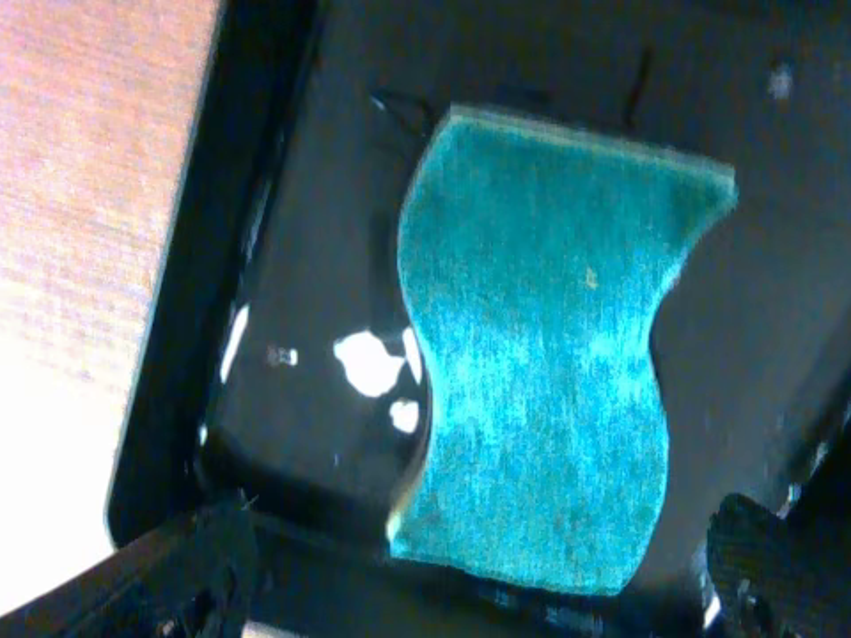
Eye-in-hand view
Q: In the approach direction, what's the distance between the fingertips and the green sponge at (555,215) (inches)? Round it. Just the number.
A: 3
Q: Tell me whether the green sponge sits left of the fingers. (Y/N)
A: N
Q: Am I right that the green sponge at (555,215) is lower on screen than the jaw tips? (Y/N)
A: N
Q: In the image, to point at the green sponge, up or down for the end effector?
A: up
